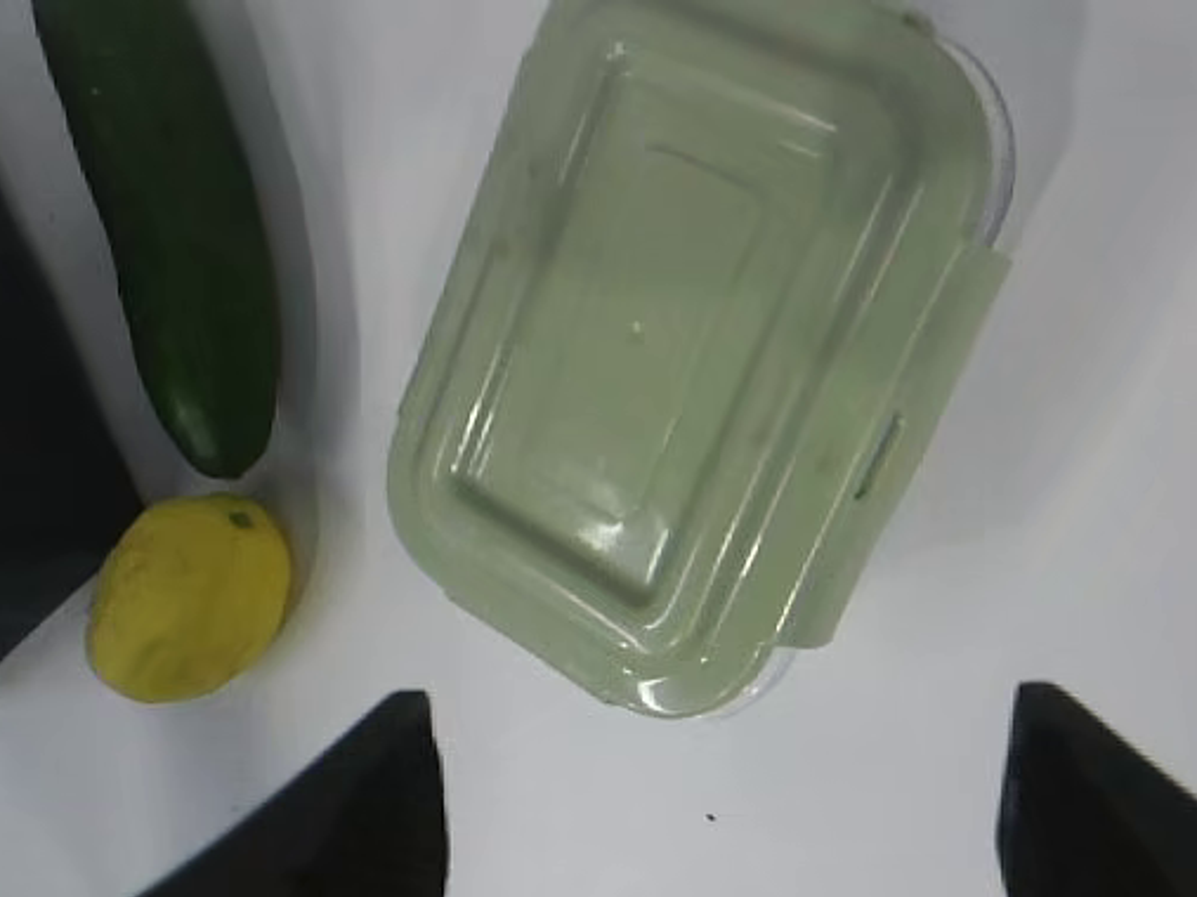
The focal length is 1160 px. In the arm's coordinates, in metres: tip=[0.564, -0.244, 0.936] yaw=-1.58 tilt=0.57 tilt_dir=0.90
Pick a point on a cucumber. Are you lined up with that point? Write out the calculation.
Cucumber: pixel (131, 60)
Where the gripper would land: (1008, 587)
Gap right in the picture: about -0.230 m
Gap up in the picture: about 0.134 m
Picture right, in the arm's axes = (cos(yaw), sin(yaw)) = (cos(-1.58), sin(-1.58)) = (-0.009, -1.000)
Picture up, in the arm's axes = (-sin(yaw), cos(yaw)) = (1.000, -0.009)
Move = gap right * picture right + gap up * picture up = -0.230 * (-0.009, -1.000) + 0.134 * (1.000, -0.009) = (0.136, 0.229) m
Target = tip + move = (0.564, -0.244) + (0.136, 0.229) = (0.700, -0.015) m
Length of the move = sqrt(0.136^2 + 0.229^2) = 0.266 m
Lined up (within 0.02 m)? 0.266 >= 0.02, so no
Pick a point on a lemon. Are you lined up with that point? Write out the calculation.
Lemon: pixel (192, 588)
Where the gripper would land: (1008, 587)
Gap right in the picture: about -0.210 m
Gap up in the picture: about -0.008 m
Picture right, in the arm's axes = (cos(yaw), sin(yaw)) = (cos(-1.58), sin(-1.58)) = (-0.009, -1.000)
Picture up, in the arm's axes = (-sin(yaw), cos(yaw)) = (1.000, -0.009)
Move = gap right * picture right + gap up * picture up = -0.210 * (-0.009, -1.000) + (-0.008) * (1.000, -0.009) = (-0.006, 0.210) m
Target = tip + move = (0.564, -0.244) + (-0.006, 0.210) = (0.558, -0.034) m
Length of the move = sqrt((-0.006)^2 + 0.210^2) = 0.210 m
Lined up (within 0.02 m)? 0.210 >= 0.02, so no
